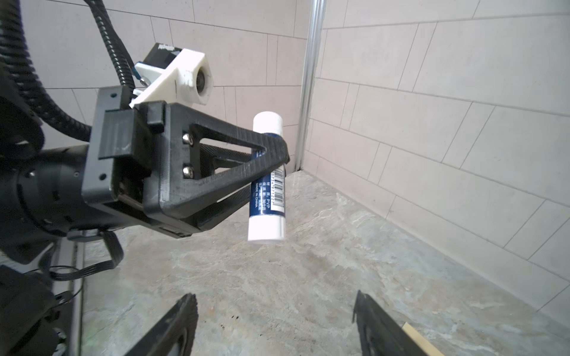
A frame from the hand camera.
From the lens, the point at x=248, y=47 is about 587 mm away.
Between the point at x=376, y=124 and the point at x=317, y=297, the one that comes first in depth is the point at x=317, y=297.
The straight-line distance between the point at x=84, y=42 and the point at x=422, y=114 is 765 mm.
The camera's distance to the point at x=84, y=42 comes out to 402 mm.
The distance from the camera to the point at x=289, y=41 is 649 mm.
The scene depth at the point at x=472, y=164 is 452 mm.
